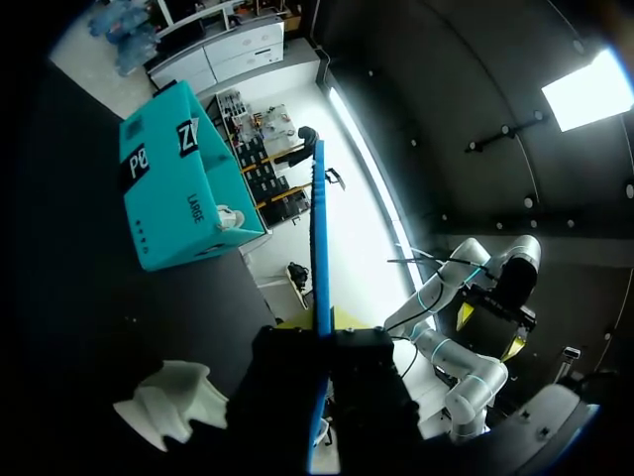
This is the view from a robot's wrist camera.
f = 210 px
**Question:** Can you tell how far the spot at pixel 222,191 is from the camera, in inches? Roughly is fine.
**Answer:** Approximately 24 in.

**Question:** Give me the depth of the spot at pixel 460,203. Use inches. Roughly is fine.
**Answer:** Maybe 104 in.

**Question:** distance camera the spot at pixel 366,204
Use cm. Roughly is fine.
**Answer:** Maybe 329 cm.

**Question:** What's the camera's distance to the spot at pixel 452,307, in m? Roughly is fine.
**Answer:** About 3.23 m from the camera.

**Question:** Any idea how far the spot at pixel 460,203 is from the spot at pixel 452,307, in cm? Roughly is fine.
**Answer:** Close to 200 cm.

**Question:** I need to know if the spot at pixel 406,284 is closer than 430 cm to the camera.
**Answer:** yep

